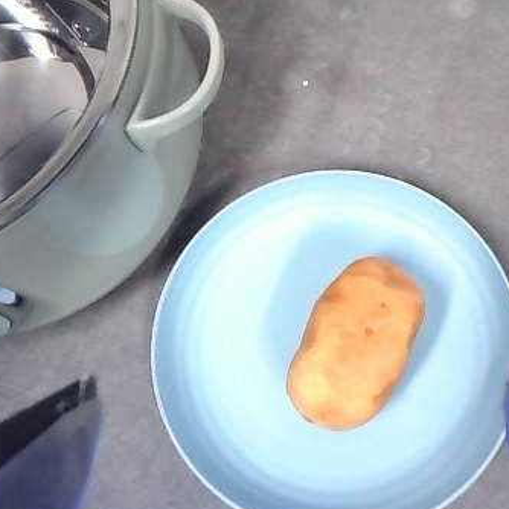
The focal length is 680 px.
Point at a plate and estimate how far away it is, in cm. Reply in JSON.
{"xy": [244, 285], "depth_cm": 40.2}
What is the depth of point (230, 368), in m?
0.390
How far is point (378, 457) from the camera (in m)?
0.373
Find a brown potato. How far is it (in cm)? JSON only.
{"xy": [366, 317], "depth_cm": 34.0}
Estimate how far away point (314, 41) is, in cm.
45.3
